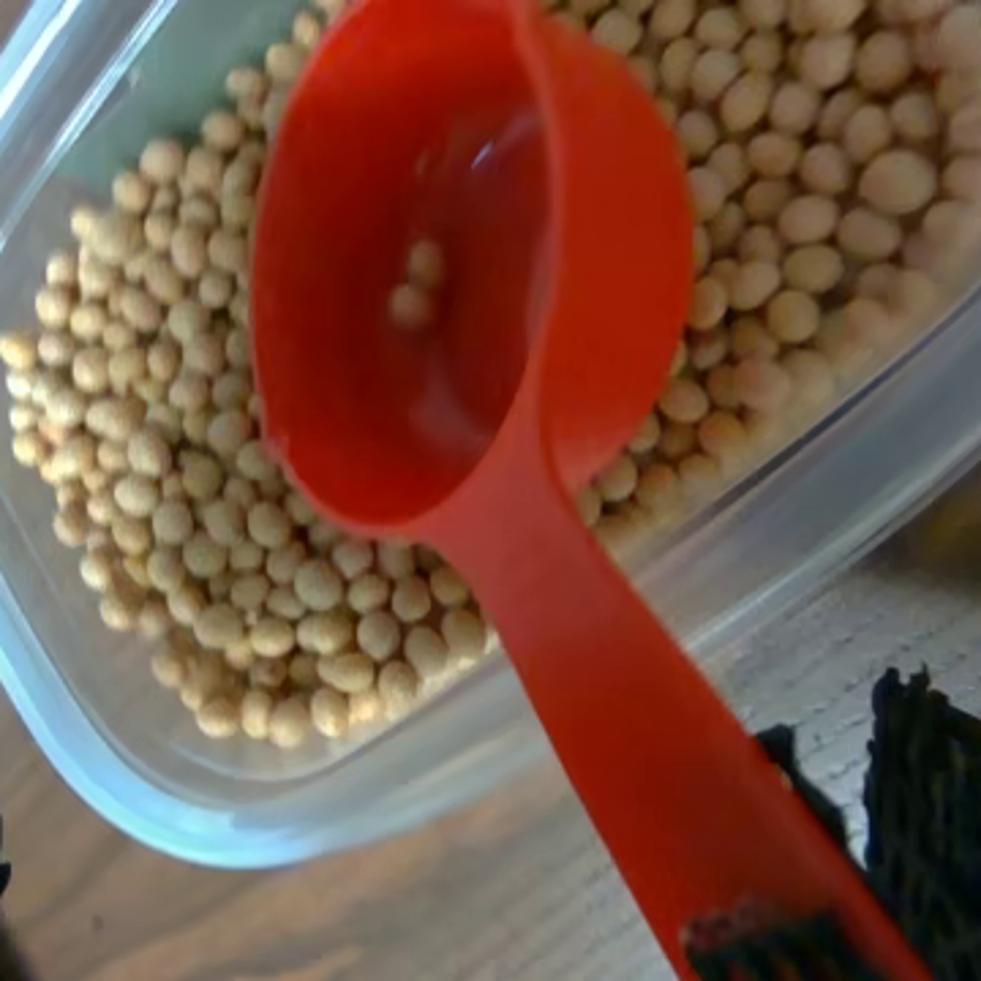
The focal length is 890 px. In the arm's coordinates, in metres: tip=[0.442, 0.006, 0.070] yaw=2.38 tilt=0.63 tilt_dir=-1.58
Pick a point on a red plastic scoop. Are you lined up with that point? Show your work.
Red plastic scoop: at (472, 137)
Spot straight below the gripper: (441, 780)
Error right in the image ~ -0.003 m
Error up in the image ~ 0.084 m
Image right, in the arm's axes = (cos(yaw), sin(yaw)) = (cos(2.38), sin(2.38)) = (-0.724, 0.690)
Image up, in the arm's axes = (-sin(yaw), cos(yaw)) = (-0.690, -0.724)
Move = error right * image right + error up * image up = -0.003 * (-0.724, 0.690) + 0.084 * (-0.690, -0.724) = (-0.056, -0.063) m
New position = tip + move = (0.442, 0.006) + (-0.056, -0.063) = (0.386, -0.057) m
Length of the move = sqrt((-0.056)**2 + (-0.063)**2) = 0.084 m
Lined up (within 0.02 m)? 0.084 >= 0.02, so no
